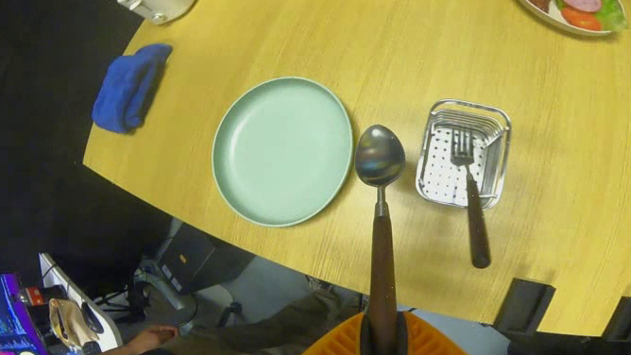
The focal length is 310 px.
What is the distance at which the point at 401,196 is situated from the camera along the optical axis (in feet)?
1.150

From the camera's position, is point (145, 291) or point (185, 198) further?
point (145, 291)

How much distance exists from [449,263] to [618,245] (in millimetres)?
224

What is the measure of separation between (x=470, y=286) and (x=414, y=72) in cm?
31.5

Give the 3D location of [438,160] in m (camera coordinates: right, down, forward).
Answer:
(0.137, -0.023, 0.329)

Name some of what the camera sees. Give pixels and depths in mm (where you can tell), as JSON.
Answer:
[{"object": "spoon", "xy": [380, 212]}, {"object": "pale green plate", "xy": [281, 150], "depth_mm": 417}, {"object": "wire cutlery holder", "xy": [441, 175]}]

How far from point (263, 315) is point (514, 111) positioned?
139.3cm

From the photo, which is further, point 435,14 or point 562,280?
point 435,14

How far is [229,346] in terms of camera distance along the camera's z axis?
1.465 ft

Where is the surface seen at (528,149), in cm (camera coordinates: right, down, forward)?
(24.1, -4.2, 29.4)

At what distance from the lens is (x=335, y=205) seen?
0.382 m

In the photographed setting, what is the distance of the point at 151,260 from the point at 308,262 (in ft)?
5.164

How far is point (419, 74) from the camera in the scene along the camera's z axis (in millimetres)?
362

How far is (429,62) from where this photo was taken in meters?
0.359

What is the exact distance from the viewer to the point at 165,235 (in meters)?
1.568

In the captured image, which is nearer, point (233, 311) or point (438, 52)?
point (438, 52)

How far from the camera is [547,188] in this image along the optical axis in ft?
0.917

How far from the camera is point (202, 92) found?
0.505 metres
